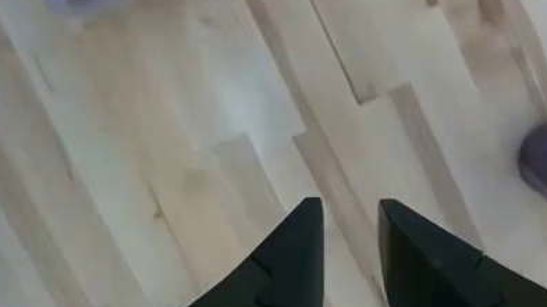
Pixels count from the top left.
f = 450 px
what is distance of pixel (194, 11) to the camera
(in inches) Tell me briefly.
It's about 13.9in away.
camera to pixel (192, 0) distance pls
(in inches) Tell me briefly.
Pixel (192, 0) sits about 13.9in away.
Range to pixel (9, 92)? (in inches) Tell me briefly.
I'd say 14.7in.
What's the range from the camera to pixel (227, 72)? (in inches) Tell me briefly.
It's about 14.0in away.
